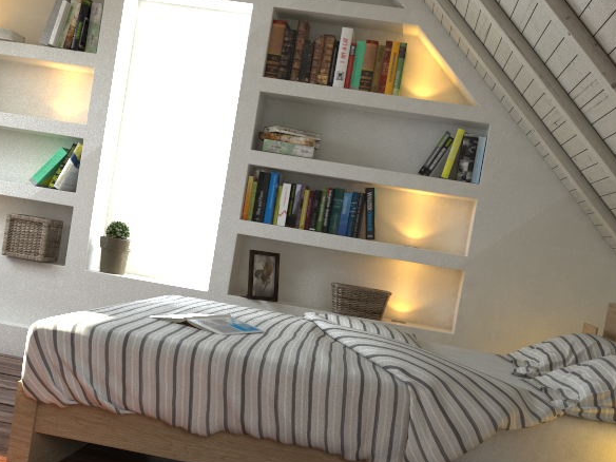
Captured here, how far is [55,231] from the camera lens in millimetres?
4441

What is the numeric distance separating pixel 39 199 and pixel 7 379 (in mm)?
969

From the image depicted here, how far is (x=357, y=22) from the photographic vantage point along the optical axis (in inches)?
170

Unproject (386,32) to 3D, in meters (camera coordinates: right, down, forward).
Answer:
(0.36, -0.92, 4.39)

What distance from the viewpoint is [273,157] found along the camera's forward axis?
4.23m

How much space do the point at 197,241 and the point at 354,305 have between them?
937 millimetres

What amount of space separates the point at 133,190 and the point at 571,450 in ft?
9.38

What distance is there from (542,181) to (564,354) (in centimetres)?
121

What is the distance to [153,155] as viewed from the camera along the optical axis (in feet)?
15.3

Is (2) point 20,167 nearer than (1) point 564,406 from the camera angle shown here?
No

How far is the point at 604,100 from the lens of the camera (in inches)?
107

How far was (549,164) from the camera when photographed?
13.4ft

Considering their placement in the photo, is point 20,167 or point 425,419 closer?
point 425,419

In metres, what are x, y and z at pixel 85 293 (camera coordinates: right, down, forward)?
(-1.04, 0.30, 4.31)

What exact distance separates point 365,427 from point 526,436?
405 mm

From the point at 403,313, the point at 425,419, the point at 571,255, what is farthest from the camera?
the point at 403,313

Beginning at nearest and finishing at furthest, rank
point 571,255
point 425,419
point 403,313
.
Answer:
point 425,419 → point 571,255 → point 403,313

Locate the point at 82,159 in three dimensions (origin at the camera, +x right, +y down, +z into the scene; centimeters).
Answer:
(-105, -33, 433)

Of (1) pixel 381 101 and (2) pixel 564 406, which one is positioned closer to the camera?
(2) pixel 564 406

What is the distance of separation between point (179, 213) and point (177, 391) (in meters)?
2.37

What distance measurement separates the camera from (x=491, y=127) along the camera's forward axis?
4.13m

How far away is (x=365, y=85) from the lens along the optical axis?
4228mm

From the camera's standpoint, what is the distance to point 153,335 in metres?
2.45
